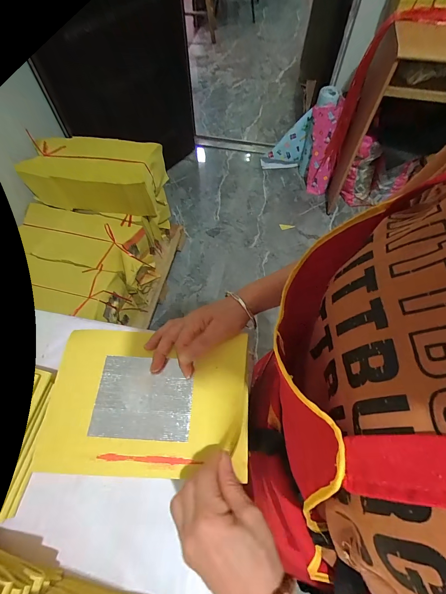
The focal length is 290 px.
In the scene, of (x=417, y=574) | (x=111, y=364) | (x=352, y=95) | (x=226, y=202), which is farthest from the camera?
(x=226, y=202)

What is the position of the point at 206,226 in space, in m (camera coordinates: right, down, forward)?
(-0.096, -0.412, 1.684)

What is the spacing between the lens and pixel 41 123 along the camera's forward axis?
4.026 feet

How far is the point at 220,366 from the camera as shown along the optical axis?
342 millimetres

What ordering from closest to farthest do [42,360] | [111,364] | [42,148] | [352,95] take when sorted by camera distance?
[111,364] → [42,360] → [42,148] → [352,95]

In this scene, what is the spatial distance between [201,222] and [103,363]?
4.701ft

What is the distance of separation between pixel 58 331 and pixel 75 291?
61.4 cm

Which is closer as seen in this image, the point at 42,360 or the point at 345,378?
the point at 345,378

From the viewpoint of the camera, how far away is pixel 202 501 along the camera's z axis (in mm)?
231

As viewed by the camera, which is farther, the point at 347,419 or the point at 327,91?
the point at 327,91

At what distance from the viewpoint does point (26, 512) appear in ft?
1.110

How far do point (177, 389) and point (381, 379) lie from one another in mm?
246

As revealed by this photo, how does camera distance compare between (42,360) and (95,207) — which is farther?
(95,207)

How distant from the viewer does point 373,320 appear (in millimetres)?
157

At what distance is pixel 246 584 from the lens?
204 mm

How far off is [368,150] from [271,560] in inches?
72.82

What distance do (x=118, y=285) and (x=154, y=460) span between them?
81.5cm

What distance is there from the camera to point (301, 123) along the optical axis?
174.4 cm

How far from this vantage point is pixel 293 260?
60.64 inches

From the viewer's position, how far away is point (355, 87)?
4.601ft

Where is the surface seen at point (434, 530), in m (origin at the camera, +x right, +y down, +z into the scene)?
(0.081, 0.089, 0.110)

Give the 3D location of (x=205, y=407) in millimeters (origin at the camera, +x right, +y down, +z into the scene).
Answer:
(-20, 127, 329)

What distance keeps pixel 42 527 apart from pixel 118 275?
791 mm
